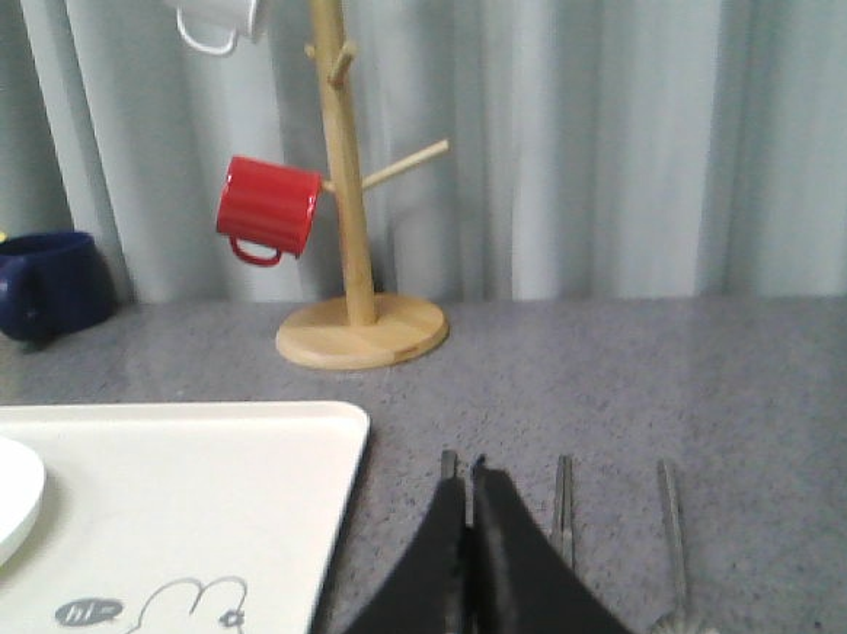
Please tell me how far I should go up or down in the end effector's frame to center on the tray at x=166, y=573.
Down: 0.173 meters.
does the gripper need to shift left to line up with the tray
Yes.
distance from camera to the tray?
0.367 meters.
